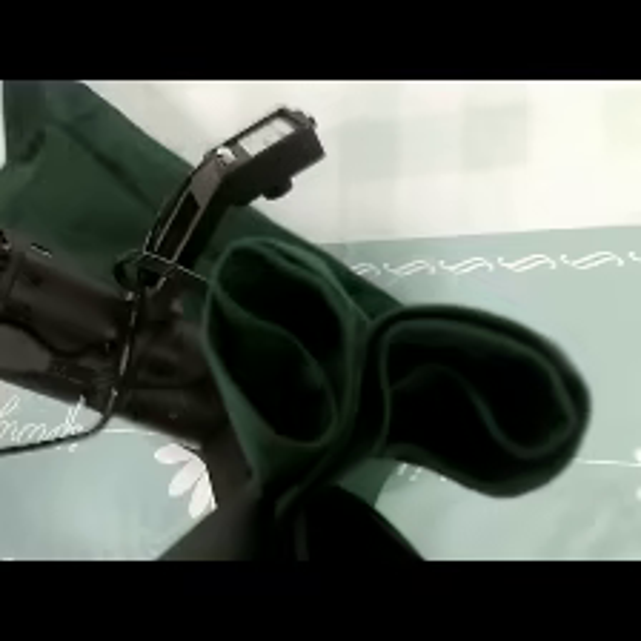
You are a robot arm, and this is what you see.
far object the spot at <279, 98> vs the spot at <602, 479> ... The spot at <279, 98>
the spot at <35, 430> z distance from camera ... 53.8 cm
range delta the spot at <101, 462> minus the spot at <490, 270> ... 11.2 cm
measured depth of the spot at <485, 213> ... 40.5 cm
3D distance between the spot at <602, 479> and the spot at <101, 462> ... 35.2 cm
